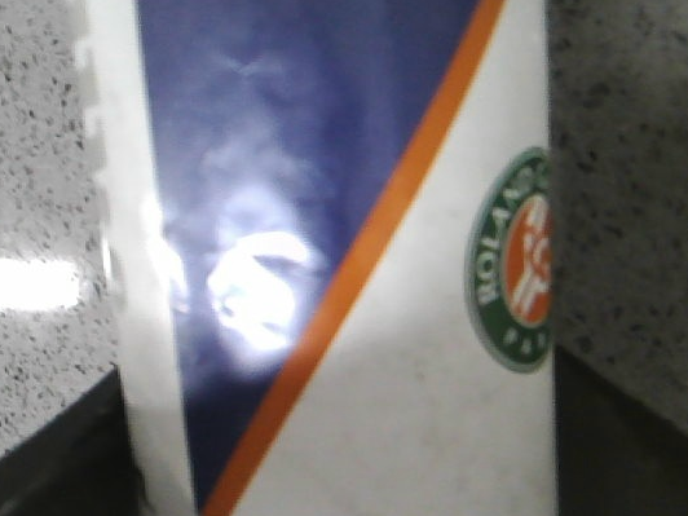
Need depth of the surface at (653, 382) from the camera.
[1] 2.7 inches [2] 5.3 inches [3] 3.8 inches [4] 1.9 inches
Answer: 2
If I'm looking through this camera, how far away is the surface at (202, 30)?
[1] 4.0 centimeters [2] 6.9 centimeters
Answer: 2
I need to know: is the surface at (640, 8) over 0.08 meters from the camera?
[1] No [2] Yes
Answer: 2
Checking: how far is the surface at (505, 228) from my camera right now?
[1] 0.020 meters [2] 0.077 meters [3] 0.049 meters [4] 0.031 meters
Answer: 2
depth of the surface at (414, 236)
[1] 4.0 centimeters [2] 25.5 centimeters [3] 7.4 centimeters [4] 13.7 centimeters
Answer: 3
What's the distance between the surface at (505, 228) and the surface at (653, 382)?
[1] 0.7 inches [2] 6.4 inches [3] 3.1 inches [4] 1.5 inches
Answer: 3
